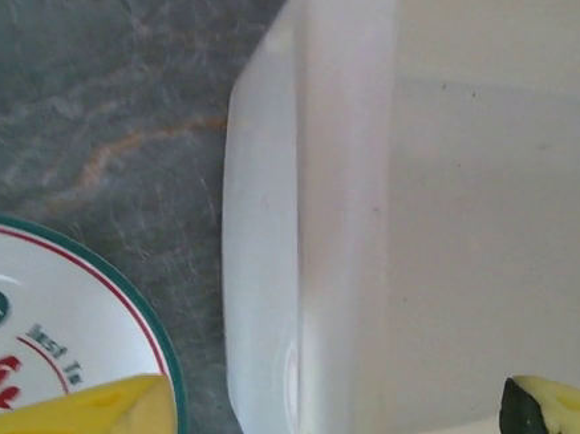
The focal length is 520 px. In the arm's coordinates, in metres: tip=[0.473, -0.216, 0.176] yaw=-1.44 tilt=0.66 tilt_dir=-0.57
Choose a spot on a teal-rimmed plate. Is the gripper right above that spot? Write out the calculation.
Teal-rimmed plate: at (21, 317)
Where the gripper would land: (333, 405)
Error right in the picture ≈ -0.063 m
Error up in the picture ≈ -0.002 m
Picture right, in the arm's axes = (cos(yaw), sin(yaw)) = (cos(-1.44), sin(-1.44)) = (0.130, -0.991)
Picture up, in the arm's axes = (-sin(yaw), cos(yaw)) = (0.991, 0.130)
Move = error right × picture right + error up × picture up = -0.063 × (0.130, -0.991) + (-0.002) × (0.991, 0.130) = (-0.010, 0.062) m
New position = tip + move = (0.473, -0.216) + (-0.010, 0.062) = (0.463, -0.154) m
Distance to move = √((-0.010)² + 0.062²) = 0.063 m
Lined up (within 0.02 m)? 0.063 ≥ 0.02, so no
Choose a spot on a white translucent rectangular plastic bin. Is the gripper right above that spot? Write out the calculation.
White translucent rectangular plastic bin: at (555, 224)
Where the gripper would land: (333, 405)
Error right in the picture ≈ 0.223 m
Error up in the picture ≈ 0.033 m
Picture right, in the arm's axes = (cos(yaw), sin(yaw)) = (cos(-1.44), sin(-1.44)) = (0.130, -0.991)
Picture up, in the arm's axes = (-sin(yaw), cos(yaw)) = (0.991, 0.130)
Move = error right × picture right + error up × picture up = 0.223 × (0.130, -0.991) + 0.033 × (0.991, 0.130) = (0.062, -0.217) m
New position = tip + move = (0.473, -0.216) + (0.062, -0.217) = (0.535, -0.433) m
Distance to move = √(0.062² + (-0.217)²) = 0.226 m
Lined up (within 0.02 m)? 0.226 ≥ 0.02, so no
